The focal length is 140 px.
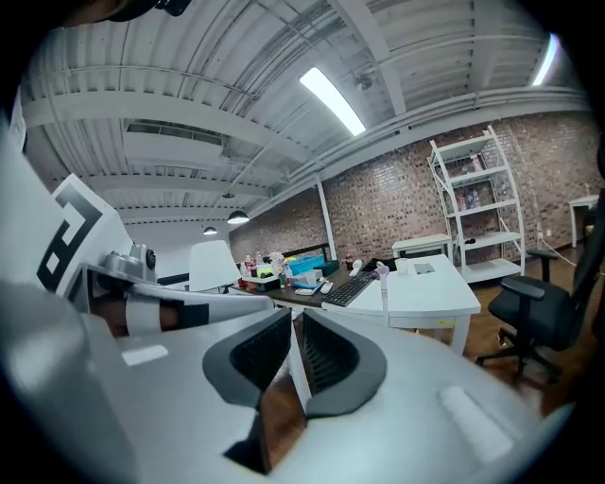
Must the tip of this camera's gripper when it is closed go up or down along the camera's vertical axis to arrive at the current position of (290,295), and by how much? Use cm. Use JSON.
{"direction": "down", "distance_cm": 29.5}

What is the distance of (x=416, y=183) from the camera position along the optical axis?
192.6 cm

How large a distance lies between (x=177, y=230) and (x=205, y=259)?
5.29 metres

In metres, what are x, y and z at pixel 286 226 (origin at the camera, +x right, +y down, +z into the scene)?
(-0.392, -0.345, 3.873)

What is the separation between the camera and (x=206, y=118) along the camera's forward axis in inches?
48.83

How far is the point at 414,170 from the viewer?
1.91 m

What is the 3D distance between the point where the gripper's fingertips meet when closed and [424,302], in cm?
54.1

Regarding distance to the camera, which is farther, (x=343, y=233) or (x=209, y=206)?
(x=209, y=206)

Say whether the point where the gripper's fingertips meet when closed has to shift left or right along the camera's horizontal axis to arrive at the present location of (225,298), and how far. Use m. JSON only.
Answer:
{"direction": "left", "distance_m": 0.047}

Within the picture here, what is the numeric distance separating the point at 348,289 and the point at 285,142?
2.56m

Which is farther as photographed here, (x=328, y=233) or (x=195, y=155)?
(x=328, y=233)

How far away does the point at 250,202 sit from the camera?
4.83 metres

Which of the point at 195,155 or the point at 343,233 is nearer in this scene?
the point at 195,155

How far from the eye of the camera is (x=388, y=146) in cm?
209.7

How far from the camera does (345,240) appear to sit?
282.4cm

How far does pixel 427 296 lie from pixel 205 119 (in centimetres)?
248.2

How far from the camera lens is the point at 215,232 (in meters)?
4.56

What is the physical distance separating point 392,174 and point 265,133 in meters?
2.26

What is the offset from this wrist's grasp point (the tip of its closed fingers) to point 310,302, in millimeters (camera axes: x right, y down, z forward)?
(54, 263, 573)

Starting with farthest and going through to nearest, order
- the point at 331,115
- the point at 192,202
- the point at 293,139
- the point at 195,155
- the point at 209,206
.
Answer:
the point at 209,206
the point at 192,202
the point at 293,139
the point at 331,115
the point at 195,155

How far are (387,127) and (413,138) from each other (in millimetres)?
565

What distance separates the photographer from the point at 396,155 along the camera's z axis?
6.751 ft

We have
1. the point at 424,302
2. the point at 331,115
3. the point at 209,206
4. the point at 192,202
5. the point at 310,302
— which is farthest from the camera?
the point at 209,206

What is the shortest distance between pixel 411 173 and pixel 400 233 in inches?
41.40

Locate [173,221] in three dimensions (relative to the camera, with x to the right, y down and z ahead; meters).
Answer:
(-4.407, -0.597, 3.947)

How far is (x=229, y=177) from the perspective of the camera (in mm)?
3067

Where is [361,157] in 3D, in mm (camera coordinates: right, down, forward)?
(1172, -1586, 2435)
